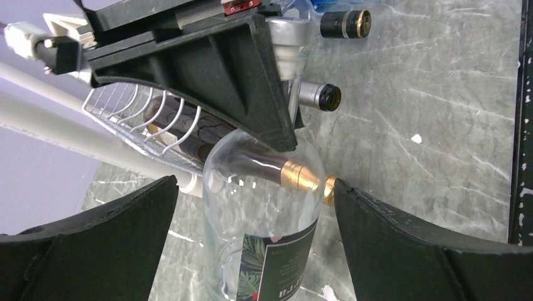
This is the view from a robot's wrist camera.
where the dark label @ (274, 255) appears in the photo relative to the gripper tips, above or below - Below
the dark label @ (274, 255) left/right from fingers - Right: 0.5 in
